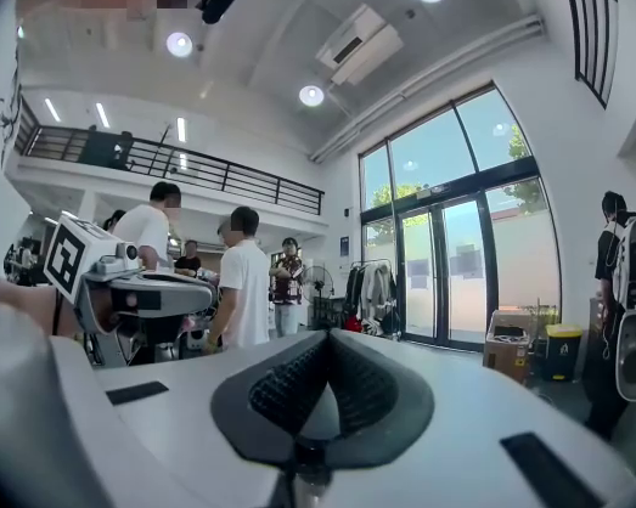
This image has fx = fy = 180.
- range to pixel [273, 180] (feet): 15.6
- distance from camera to pixel [412, 240] (feet): 11.1
- 3D distance between pixel [273, 180] and pixel [303, 114] (feet): 7.8
